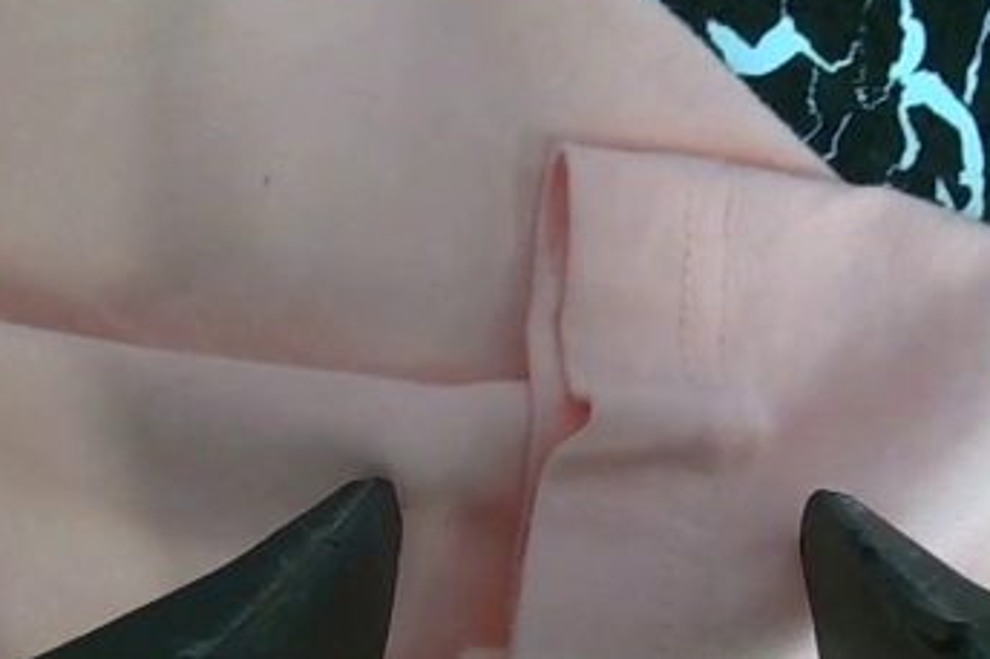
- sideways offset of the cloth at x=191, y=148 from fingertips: 5.4 centimetres to the left
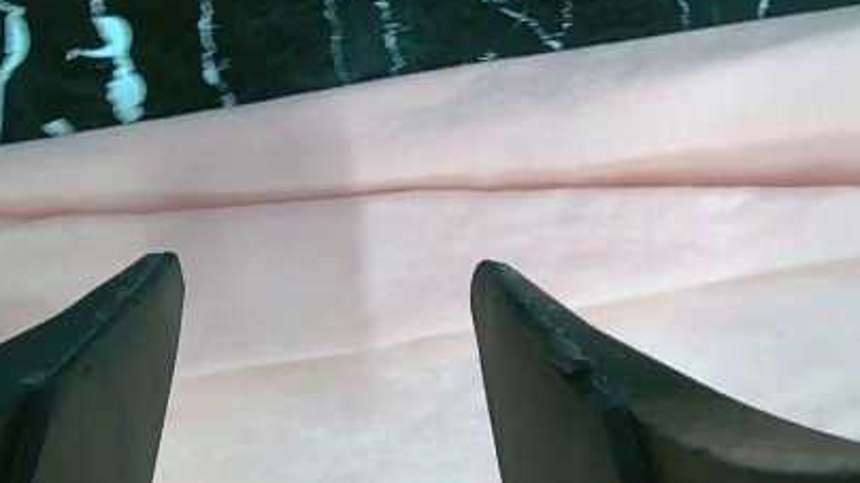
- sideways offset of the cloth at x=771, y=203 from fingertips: 13.1 centimetres to the right
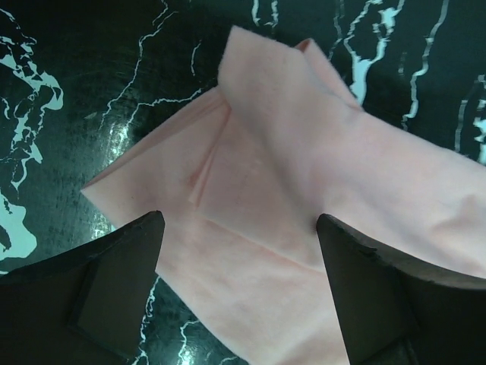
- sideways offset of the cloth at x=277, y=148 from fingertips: 1.9 centimetres to the right
